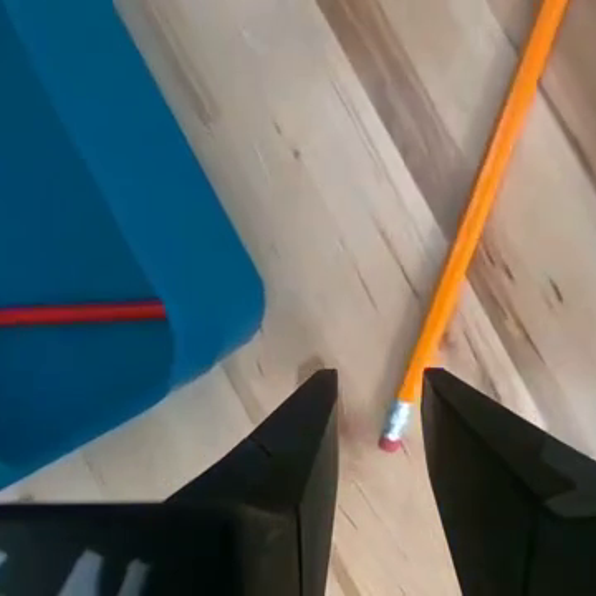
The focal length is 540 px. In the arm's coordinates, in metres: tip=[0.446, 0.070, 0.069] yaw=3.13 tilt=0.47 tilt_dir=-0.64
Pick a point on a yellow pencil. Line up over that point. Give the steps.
Yellow pencil: pixel (393, 431)
Spot straight below the gripper: (449, 338)
Gap right in the image ≈ -0.018 m
Gap up in the image ≈ -0.031 m
Image right, in the arm's axes = (cos(yaw), sin(yaw)) = (cos(3.13), sin(3.13)) = (-1.000, 0.012)
Image up, in the arm's axes = (-sin(yaw), cos(yaw)) = (-0.012, -1.000)
Move = gap right × image right + gap up × image up = -0.018 × (-1.000, 0.012) + (-0.031) × (-0.012, -1.000) = (0.018, 0.031) m
New position = tip + move = (0.446, 0.070) + (0.018, 0.031) = (0.464, 0.101) m
Distance to move = √(0.018² + 0.031²) = 0.036 m
Lined up before moving (within 0.02 m)? 0.036 ≥ 0.02, so no
